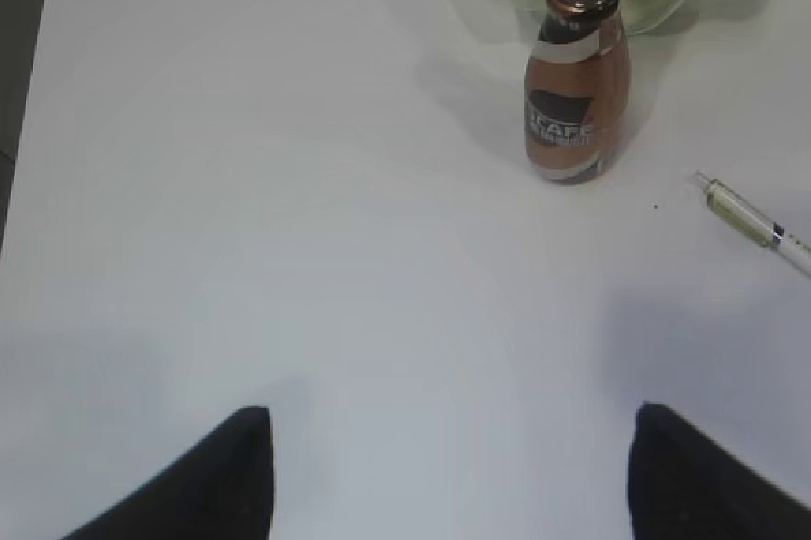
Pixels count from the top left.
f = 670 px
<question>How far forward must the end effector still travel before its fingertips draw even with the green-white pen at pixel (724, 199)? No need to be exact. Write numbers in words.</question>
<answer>twenty-nine centimetres</answer>
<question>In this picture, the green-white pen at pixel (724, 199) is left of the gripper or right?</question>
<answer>right</answer>
